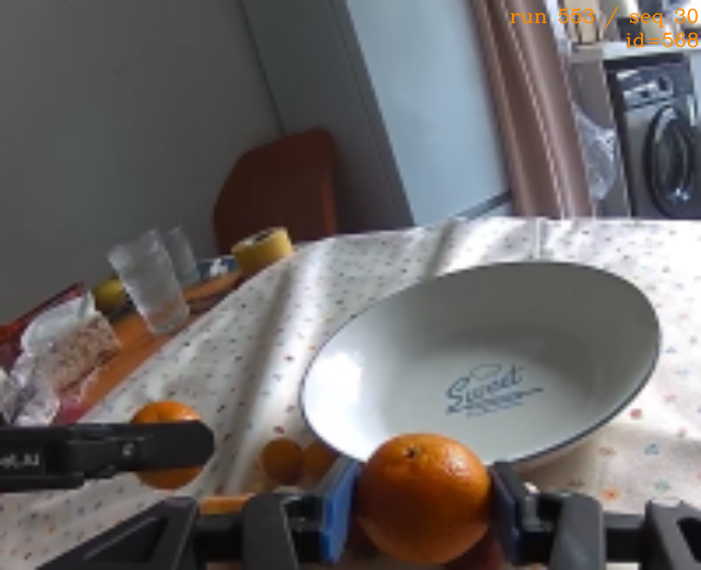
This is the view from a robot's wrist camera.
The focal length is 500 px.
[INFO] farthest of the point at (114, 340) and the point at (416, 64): The point at (416, 64)
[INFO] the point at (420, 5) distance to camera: 1047 millimeters
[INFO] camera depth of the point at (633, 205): 1508 millimeters
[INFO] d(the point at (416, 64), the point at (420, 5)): 156 millimeters
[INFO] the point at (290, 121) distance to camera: 1414 millimeters
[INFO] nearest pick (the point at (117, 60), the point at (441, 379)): The point at (441, 379)
